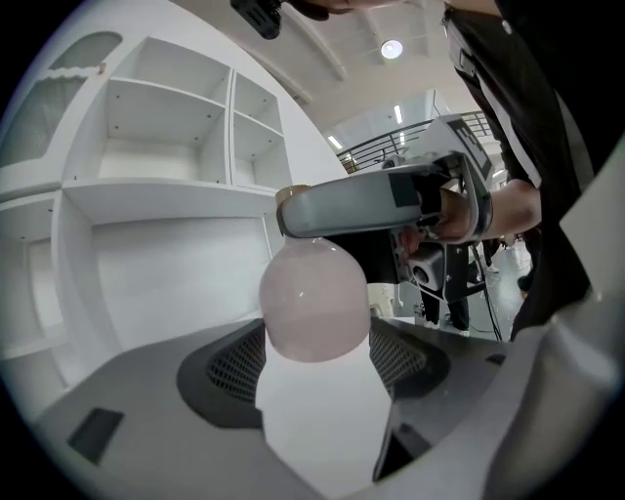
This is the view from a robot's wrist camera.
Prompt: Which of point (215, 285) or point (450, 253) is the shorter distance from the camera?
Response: Closer: point (450, 253)

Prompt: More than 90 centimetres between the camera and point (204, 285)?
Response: No.

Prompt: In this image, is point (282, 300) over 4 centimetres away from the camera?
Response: Yes.

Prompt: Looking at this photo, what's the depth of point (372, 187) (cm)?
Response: Close to 6.9 centimetres.

